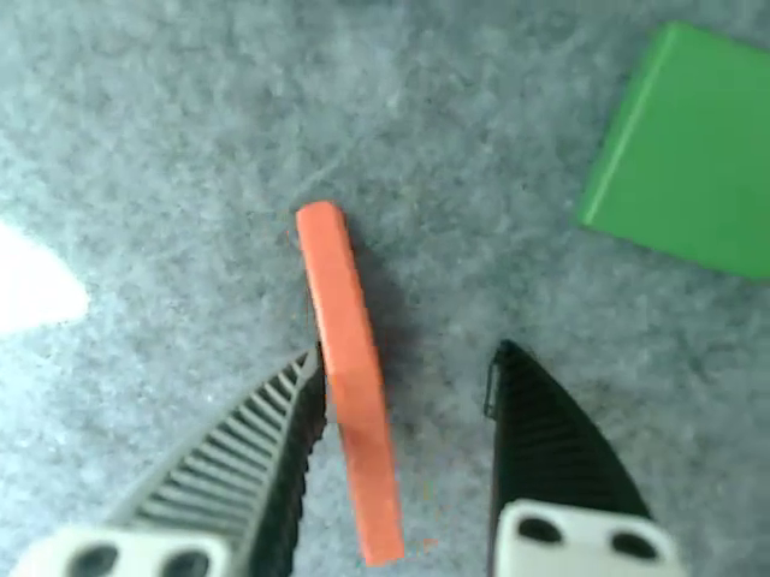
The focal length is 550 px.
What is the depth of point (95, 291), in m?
0.11
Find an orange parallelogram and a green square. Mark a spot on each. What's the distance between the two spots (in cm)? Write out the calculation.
Orange parallelogram: pixel (351, 363), depth ≈ 10.2 cm
Green square: pixel (680, 177), depth ≈ 9.5 cm
Difference across the image ≈ 6.6 cm
Depth difference = 10.2 - 9.5 = 0.7 cm
Straight-line distance = √(difference across the image² + depth difference²) = √(6.6² + 0.7²) = 6.6 cm
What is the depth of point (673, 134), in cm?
9.2
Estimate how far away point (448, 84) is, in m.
0.10
